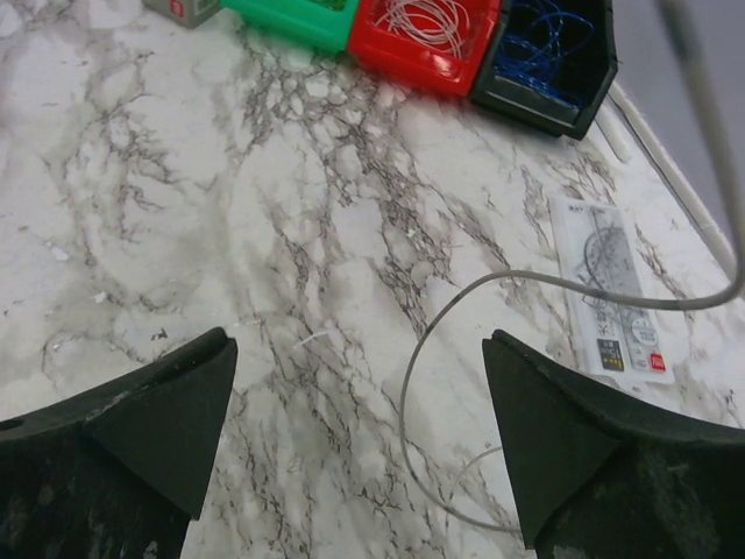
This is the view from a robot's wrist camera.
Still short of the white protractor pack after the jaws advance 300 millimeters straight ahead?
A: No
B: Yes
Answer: A
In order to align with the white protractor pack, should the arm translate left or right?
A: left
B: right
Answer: B
